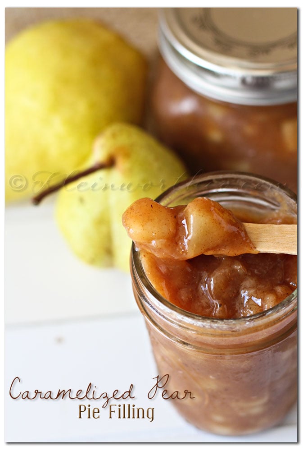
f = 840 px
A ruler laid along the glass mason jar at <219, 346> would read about 3.8 in.
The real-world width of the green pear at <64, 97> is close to 2.8 in.
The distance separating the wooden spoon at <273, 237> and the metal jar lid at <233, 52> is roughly 4.4 in.
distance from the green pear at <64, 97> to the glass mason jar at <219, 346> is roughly 6.5 in
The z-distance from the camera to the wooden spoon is 11.7 in.
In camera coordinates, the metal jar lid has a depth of 14.8 in.
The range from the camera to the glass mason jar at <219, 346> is 11.5 in.
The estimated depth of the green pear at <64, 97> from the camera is 15.8 in.
